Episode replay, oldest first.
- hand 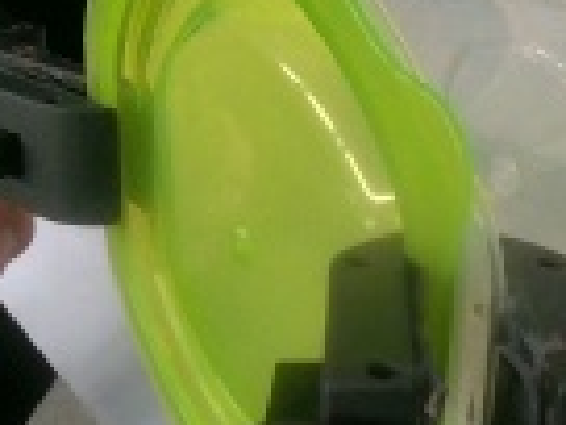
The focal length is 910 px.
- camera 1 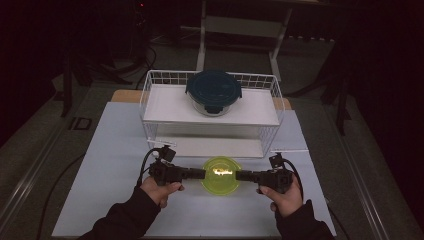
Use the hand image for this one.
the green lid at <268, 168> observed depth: 135 mm
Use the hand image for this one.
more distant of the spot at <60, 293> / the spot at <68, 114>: the spot at <60, 293>
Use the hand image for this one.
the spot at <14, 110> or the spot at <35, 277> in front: the spot at <14, 110>
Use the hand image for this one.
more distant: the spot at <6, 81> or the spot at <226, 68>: the spot at <6, 81>
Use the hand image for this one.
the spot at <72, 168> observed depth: 176 mm
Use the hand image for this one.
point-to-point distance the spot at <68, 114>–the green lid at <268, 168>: 53 mm
